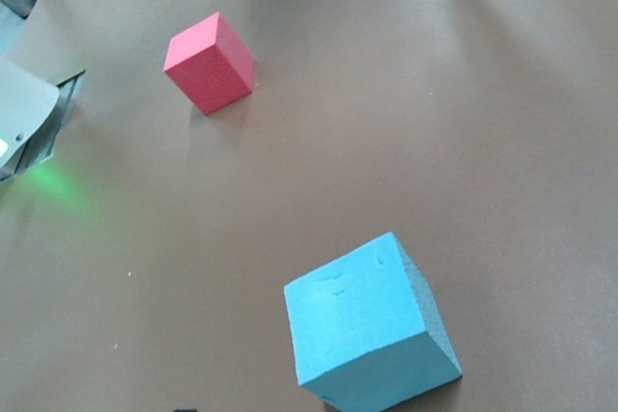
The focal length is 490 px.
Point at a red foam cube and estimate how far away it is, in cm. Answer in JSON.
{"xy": [209, 62], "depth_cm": 45.1}
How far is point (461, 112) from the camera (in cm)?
34.9
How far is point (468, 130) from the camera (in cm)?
33.6
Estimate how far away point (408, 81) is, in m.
0.393
